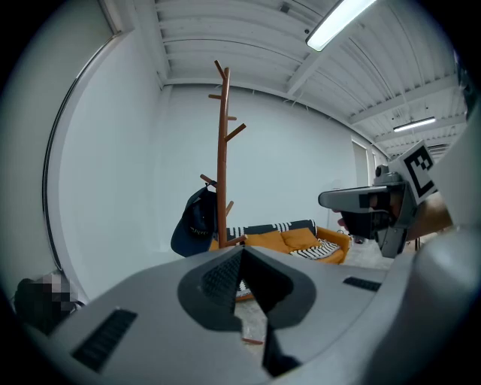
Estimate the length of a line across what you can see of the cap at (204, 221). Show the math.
Actual size ≈ 13.0 cm
Edge pixels: (183, 211), (217, 227)
Apparent size = sqrt((217 - 183)^2 + (227 - 211)^2) = 38 px
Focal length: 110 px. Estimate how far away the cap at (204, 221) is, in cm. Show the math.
Distance = focal length * actual size / apparent size = 110 * 13.0 / 38 = 37.6 cm
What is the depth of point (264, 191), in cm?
139.5
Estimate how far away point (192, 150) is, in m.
1.157
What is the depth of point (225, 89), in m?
0.354
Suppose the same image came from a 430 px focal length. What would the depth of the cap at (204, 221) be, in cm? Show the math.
Distance = focal length * actual size / apparent size = 430 * 13.0 / 38 = 147.1 cm
